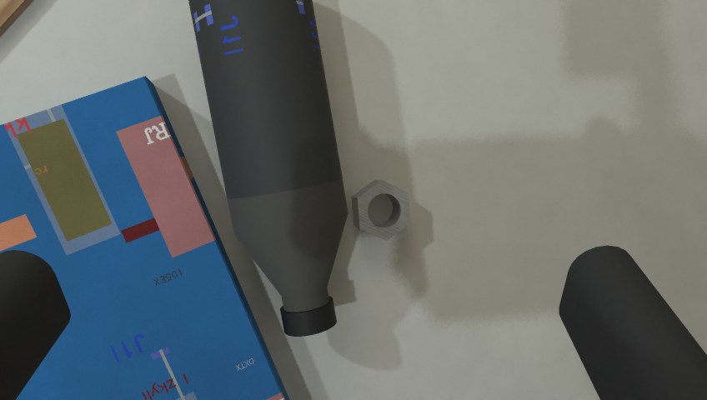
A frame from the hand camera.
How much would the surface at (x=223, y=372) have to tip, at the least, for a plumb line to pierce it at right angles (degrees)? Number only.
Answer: 0
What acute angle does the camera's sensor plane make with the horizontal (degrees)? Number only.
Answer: 13
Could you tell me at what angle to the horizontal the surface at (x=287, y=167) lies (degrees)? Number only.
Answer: 1
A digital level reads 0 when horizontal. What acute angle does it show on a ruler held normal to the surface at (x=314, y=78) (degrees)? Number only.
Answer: 44
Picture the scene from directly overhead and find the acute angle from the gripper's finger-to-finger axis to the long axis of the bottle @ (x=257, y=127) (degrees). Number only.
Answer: 81
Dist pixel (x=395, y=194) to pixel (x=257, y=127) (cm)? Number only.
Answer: 10
